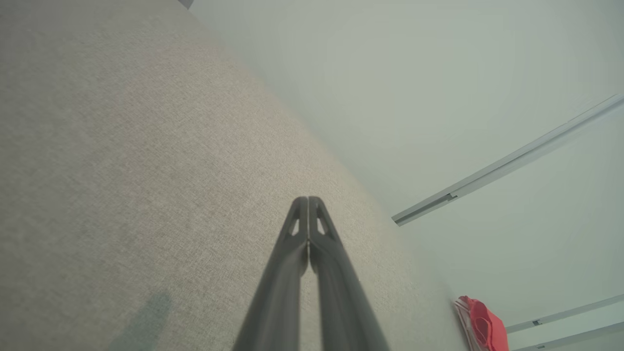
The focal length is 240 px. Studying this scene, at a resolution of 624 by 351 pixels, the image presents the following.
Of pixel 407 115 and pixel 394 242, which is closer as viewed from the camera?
pixel 394 242

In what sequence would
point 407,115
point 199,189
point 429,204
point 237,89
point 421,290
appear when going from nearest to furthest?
point 199,189 → point 237,89 → point 421,290 → point 407,115 → point 429,204

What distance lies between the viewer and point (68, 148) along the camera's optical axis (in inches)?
5.55

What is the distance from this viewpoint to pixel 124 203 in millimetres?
150

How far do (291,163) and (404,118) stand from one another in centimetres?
51.9

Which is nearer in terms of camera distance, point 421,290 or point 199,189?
point 199,189

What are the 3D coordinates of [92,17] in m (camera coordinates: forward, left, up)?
(0.207, 0.204, 0.158)

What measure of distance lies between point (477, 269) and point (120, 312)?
4.090 ft

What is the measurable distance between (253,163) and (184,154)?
3.00 inches

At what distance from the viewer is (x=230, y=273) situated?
0.181 m

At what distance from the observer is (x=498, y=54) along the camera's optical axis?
0.601 meters

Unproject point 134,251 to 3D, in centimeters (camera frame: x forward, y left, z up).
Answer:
(14.3, 10.8, -3.9)

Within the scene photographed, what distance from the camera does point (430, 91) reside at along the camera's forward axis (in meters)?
0.666

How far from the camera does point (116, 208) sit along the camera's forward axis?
0.479 feet

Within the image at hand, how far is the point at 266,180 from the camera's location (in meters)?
0.265

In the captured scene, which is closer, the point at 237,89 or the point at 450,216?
the point at 237,89

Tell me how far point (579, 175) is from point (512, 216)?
241 millimetres

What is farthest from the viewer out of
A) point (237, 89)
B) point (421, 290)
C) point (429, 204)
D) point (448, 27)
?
point (429, 204)

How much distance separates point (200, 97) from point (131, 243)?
0.178 m

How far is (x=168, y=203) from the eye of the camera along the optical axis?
17.2cm

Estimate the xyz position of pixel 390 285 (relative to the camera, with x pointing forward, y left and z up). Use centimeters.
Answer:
(34.6, -11.5, -14.3)

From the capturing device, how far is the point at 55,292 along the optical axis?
11.1 cm

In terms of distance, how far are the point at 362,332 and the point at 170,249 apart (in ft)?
0.489
